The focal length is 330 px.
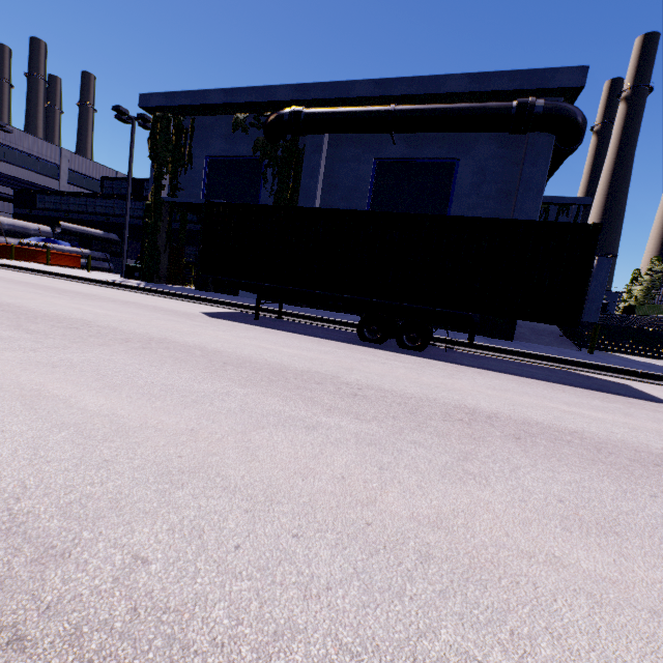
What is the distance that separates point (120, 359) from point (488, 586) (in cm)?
436

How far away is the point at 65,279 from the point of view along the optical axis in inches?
631

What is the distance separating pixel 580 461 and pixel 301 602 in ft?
9.82

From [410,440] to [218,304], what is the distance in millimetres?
12313

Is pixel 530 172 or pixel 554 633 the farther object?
pixel 530 172

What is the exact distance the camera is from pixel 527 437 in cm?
348

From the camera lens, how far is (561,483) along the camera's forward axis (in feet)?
8.46

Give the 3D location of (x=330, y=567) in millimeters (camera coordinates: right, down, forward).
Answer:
(-2, 1048, 1474)

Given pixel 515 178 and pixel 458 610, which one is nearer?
pixel 458 610

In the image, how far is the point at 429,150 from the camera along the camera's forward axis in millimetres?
15352

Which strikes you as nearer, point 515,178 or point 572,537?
point 572,537

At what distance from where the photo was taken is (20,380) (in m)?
3.05

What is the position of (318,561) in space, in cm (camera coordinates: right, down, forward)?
(-6, 104, 149)

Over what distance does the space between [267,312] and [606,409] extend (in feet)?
34.8

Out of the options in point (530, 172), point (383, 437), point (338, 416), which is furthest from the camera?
point (530, 172)

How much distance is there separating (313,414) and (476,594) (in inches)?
79.2

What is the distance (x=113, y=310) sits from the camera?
838 cm

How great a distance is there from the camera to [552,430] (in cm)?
384

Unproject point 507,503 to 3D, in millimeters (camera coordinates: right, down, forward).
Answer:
(1155, 1134, 2180)

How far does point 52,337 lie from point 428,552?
5.61m

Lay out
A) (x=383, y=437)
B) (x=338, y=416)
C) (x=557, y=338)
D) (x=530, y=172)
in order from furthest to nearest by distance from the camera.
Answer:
(x=557, y=338)
(x=530, y=172)
(x=338, y=416)
(x=383, y=437)

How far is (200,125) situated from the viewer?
1917cm

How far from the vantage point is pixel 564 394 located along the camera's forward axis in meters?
6.02
